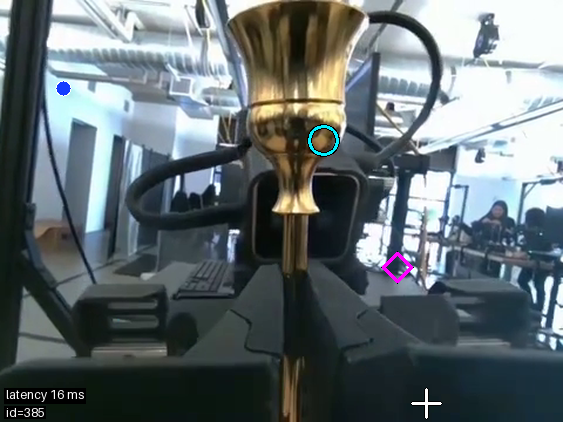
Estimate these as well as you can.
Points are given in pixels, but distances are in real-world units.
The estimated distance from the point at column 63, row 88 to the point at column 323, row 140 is 227.7 inches.
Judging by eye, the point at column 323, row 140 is 3.7 inches from the camera.
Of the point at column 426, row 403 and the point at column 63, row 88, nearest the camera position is the point at column 426, row 403.
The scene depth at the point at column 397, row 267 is 49.7 inches.
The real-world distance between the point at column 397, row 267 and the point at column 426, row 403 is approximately 50.5 inches.
